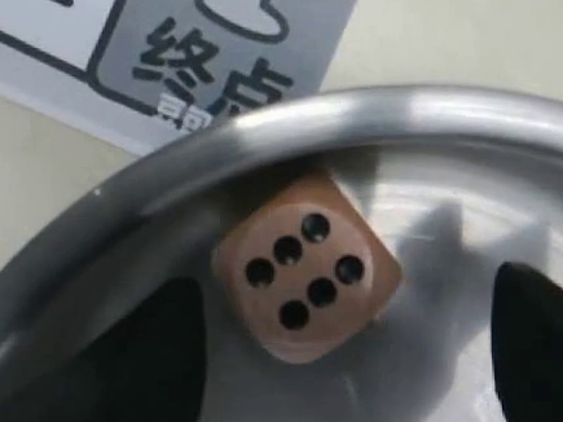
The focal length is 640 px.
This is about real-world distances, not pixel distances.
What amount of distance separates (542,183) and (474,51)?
1.34 inches

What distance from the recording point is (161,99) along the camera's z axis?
14.5 centimetres

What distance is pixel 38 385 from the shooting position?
8.3 cm

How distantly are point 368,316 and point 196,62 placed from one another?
0.07 meters

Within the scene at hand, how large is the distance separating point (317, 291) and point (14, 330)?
5.2 cm

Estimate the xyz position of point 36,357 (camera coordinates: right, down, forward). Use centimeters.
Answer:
(-4.5, 2.7, 12.5)

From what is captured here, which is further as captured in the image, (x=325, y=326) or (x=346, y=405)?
(x=346, y=405)

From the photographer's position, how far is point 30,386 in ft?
0.27

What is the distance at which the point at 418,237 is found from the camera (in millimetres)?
145

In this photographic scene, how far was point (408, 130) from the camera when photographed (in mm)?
101

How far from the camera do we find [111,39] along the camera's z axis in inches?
5.69

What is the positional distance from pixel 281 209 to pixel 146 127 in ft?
0.15

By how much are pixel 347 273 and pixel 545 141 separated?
0.138ft

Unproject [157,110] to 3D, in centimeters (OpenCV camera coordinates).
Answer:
(-2.8, -2.3, 14.6)

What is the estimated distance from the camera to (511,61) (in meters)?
0.14

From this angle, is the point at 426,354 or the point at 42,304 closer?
the point at 42,304

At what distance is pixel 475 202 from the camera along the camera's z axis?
0.466 feet

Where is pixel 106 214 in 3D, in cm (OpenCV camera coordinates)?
(-2.9, 0.0, 10.7)

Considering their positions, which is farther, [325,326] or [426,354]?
[426,354]

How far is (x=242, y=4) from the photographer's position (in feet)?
0.47

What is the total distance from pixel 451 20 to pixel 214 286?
0.266 ft
